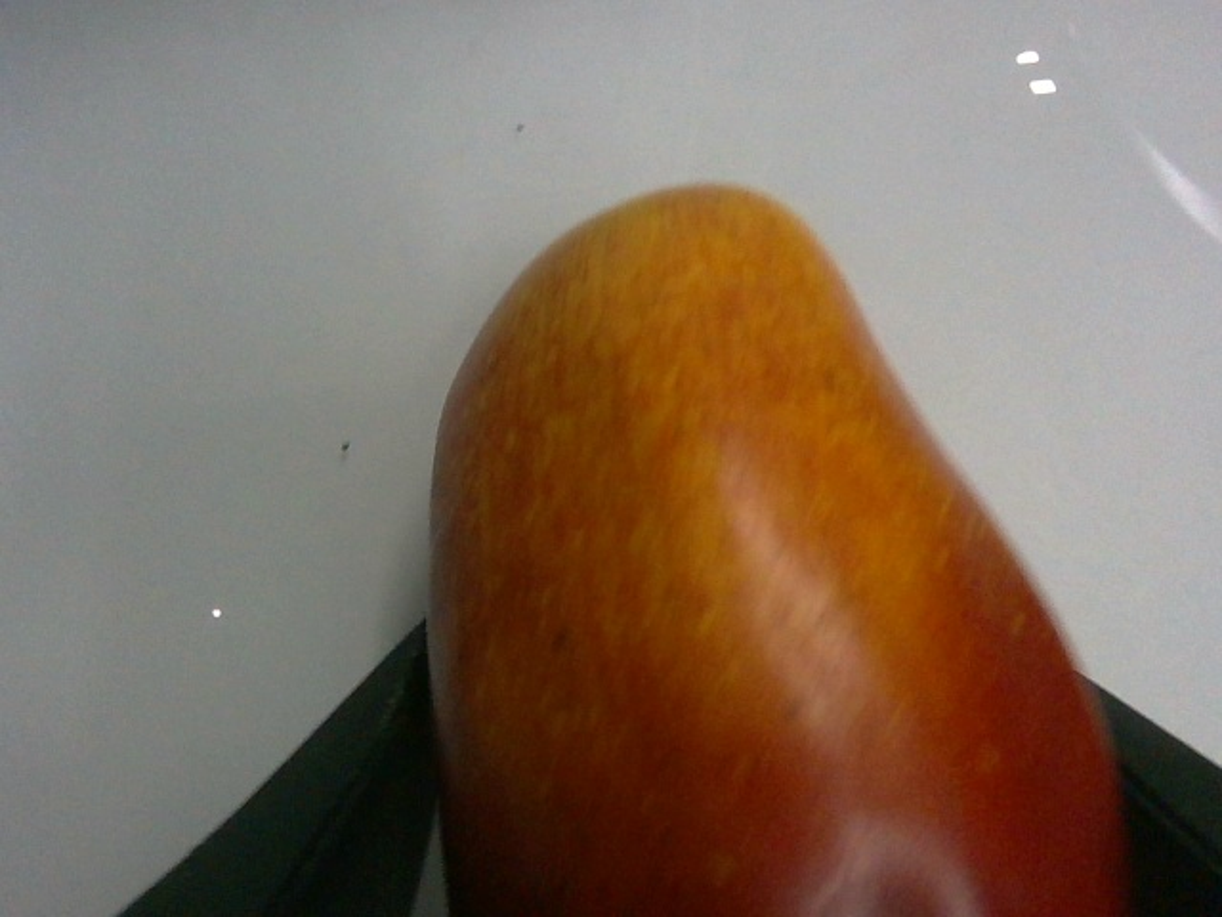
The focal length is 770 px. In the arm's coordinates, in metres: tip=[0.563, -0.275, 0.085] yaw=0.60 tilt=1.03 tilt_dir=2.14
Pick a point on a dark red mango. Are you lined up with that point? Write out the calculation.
Dark red mango: at (745, 595)
Spot straight below the gripper: (697, 649)
Gap right in the picture: about -0.001 m
Gap up in the picture: about -0.008 m, after correcting for the viewing angle (in raw pixels, the point is above the landing spot)
Picture right, in the arm's axes = (cos(yaw), sin(yaw)) = (cos(0.60), sin(0.60)) = (0.825, 0.565)
Picture up, in the arm's axes = (-sin(yaw), cos(yaw)) = (-0.565, 0.825)
Move = gap right * picture right + gap up * picture up = -0.001 * (0.825, 0.565) + (-0.008) * (-0.565, 0.825) = (0.004, -0.007) m
Goal = tip + move = (0.563, -0.275) + (0.004, -0.007) = (0.567, -0.282) m
Length of the move = sqrt(0.004^2 + (-0.007)^2) = 0.008 m
Lined up (within 0.02 m)? 0.008 < 0.02, so yes
